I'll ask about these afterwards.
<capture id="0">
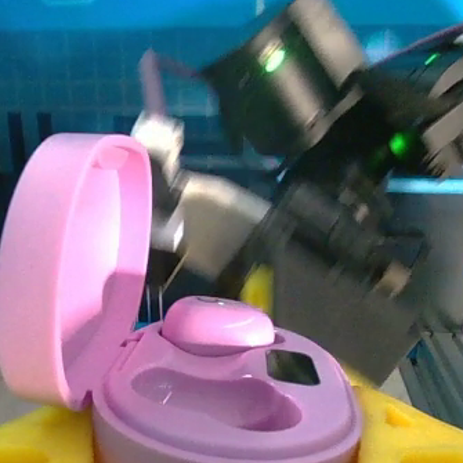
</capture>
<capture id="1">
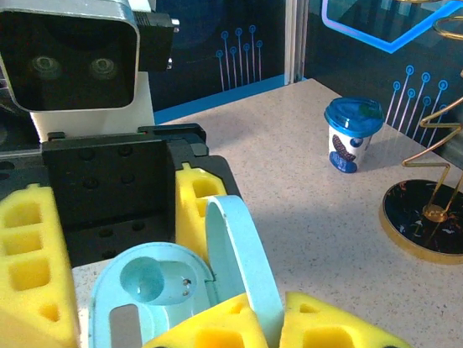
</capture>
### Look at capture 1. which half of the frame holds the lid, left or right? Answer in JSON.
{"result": "right"}

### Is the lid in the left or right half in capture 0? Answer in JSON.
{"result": "left"}

